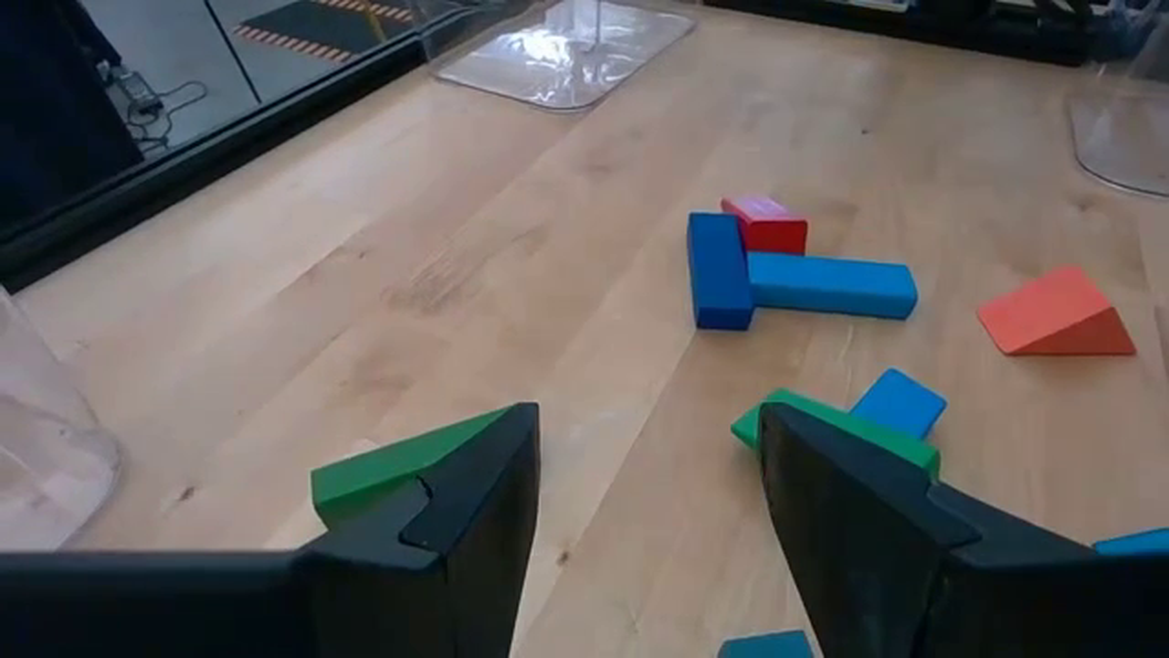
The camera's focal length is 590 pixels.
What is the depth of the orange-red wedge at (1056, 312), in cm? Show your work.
Actual span ≈ 3.9 cm
Edge pixels: (1056, 267), (1056, 355)
Span in pixels = 355 - 267 = 88 px
Depth = focal length * actual span / span in pixels = 590 * 3.9 / 88 = 26.1 cm
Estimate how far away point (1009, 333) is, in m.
0.261
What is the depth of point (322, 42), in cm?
287.3
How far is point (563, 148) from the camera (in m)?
0.383
